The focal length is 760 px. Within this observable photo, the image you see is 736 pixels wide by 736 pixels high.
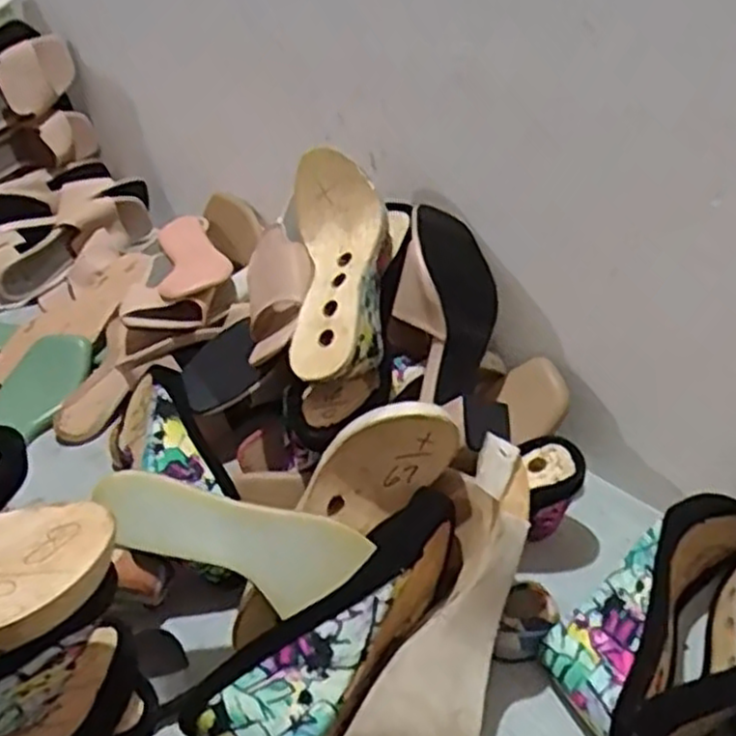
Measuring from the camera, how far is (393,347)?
687 millimetres

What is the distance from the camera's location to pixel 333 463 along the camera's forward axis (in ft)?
1.920

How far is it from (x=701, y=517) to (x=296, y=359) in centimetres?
34.0

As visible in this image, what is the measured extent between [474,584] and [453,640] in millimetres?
39

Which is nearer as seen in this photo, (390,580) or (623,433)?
(390,580)

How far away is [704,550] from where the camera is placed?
599mm

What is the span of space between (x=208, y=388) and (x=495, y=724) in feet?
1.219

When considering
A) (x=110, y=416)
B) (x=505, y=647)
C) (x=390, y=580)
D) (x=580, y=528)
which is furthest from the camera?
(x=110, y=416)

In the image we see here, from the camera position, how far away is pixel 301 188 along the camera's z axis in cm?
68.3

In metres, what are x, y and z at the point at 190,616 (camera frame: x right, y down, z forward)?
(-0.141, 0.198, 0.602)

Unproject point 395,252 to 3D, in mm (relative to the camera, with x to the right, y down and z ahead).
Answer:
(25, -104, 683)

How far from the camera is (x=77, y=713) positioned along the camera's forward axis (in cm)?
41.3

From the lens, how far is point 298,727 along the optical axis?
0.474 metres

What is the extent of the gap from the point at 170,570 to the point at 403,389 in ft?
0.808

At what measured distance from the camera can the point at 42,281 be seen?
3.122ft

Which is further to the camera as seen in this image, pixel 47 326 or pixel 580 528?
pixel 47 326

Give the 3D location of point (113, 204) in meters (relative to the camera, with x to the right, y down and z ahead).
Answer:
(-0.336, -0.216, 0.998)

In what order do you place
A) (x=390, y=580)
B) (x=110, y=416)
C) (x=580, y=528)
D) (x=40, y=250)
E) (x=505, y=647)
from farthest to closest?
(x=40, y=250) > (x=110, y=416) > (x=580, y=528) > (x=505, y=647) > (x=390, y=580)

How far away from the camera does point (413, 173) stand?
2.478 feet

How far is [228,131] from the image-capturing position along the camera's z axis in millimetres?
1219

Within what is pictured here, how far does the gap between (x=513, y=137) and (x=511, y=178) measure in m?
0.036

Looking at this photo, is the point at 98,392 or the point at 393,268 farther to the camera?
the point at 98,392

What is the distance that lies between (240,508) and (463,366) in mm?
238
